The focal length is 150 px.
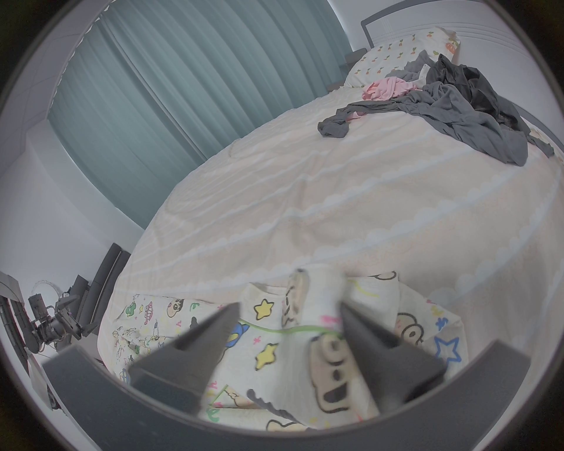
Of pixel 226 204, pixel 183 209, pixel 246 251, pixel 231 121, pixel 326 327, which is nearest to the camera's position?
pixel 326 327

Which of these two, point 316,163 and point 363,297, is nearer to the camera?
point 363,297

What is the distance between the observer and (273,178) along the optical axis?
0.319 m

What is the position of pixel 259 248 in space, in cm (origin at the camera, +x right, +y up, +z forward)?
(-3.1, -3.1, 20.7)

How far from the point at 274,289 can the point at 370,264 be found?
0.101 m

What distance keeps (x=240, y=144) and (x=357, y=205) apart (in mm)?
865

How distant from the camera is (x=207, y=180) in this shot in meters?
0.639

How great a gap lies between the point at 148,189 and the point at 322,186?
7.015ft

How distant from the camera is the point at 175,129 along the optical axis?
110.0 cm

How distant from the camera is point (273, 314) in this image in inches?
5.02

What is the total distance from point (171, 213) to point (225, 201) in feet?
1.507

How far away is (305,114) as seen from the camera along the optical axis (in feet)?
2.031

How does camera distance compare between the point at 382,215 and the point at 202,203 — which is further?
the point at 202,203

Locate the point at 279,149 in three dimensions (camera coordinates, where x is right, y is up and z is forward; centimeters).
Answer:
(-0.6, 22.8, 42.0)

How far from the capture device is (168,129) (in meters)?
1.078

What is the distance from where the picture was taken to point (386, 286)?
0.310ft

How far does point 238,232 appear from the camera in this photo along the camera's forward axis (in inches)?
9.97

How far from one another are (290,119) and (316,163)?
22.43 inches

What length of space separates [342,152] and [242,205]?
224 mm

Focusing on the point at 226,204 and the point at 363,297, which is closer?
the point at 363,297

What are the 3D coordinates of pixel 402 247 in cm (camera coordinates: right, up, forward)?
(11.4, -2.0, 11.9)

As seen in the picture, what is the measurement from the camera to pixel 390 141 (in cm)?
21.8

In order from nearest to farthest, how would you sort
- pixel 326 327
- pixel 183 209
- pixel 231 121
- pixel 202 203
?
pixel 326 327 → pixel 202 203 → pixel 183 209 → pixel 231 121
